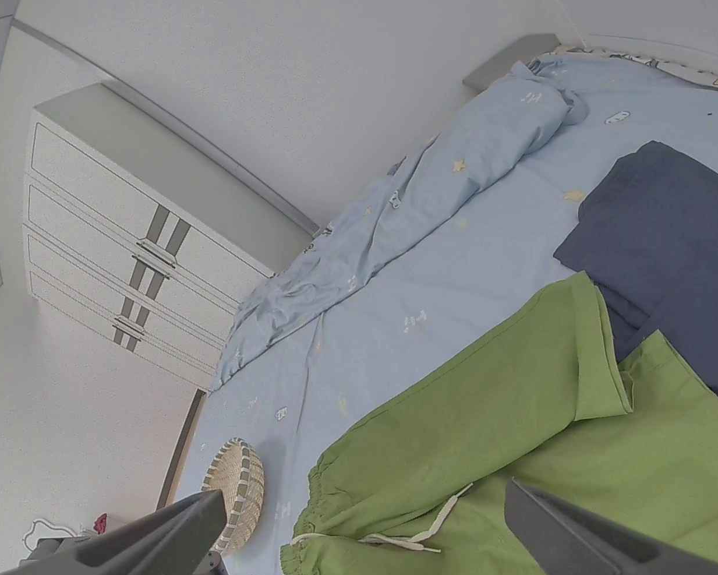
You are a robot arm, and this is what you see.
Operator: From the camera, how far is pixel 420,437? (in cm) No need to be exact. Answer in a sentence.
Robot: The camera is 35 centimeters from pixel 420,437.
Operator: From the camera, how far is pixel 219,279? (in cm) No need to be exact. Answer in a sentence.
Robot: The camera is 152 centimeters from pixel 219,279.
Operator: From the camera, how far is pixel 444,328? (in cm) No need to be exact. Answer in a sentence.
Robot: The camera is 45 centimeters from pixel 444,328.
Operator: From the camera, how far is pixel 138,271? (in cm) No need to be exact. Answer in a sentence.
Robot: The camera is 149 centimeters from pixel 138,271.
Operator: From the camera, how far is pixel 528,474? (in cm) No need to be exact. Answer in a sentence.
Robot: The camera is 22 centimeters from pixel 528,474.
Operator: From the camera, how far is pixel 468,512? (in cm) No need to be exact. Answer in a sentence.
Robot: The camera is 22 centimeters from pixel 468,512.
